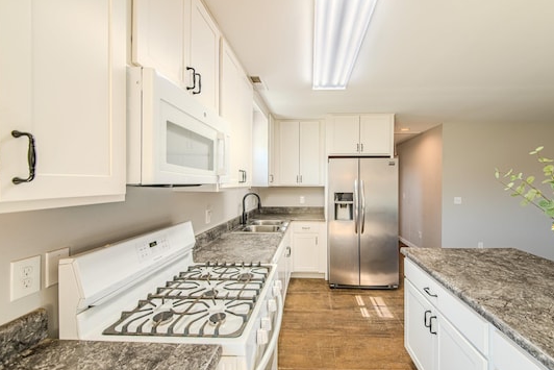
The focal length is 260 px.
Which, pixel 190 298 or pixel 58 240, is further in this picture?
pixel 190 298

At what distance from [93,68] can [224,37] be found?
49.7 inches

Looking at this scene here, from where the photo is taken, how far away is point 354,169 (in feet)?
11.3

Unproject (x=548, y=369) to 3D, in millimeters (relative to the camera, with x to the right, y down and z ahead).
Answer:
(838, 569, 751)

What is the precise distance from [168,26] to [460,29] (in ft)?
5.66

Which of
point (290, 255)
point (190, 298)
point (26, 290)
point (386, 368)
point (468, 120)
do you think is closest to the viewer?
point (26, 290)

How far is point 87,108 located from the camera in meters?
0.72

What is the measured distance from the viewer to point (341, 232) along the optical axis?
3511mm

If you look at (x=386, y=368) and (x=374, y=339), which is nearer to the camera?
(x=386, y=368)

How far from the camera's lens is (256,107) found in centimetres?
292

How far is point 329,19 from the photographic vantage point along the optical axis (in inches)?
59.4

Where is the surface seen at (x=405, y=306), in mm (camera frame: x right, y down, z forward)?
(1013, 953, 1981)

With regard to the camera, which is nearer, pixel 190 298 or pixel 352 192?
pixel 190 298

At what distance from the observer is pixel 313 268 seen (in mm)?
3718

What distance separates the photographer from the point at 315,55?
77.1 inches

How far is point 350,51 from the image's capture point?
1.87 m

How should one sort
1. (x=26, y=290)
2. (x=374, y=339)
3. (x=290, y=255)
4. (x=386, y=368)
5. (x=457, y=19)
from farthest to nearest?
1. (x=290, y=255)
2. (x=374, y=339)
3. (x=386, y=368)
4. (x=457, y=19)
5. (x=26, y=290)

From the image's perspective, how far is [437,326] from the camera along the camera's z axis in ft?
4.74

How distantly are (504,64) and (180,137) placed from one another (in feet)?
8.48

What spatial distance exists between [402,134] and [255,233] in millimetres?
4074

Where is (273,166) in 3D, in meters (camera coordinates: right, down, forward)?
(-0.03, -0.28, 4.00)

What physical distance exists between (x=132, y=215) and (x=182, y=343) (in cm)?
72

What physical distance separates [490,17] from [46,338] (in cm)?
255
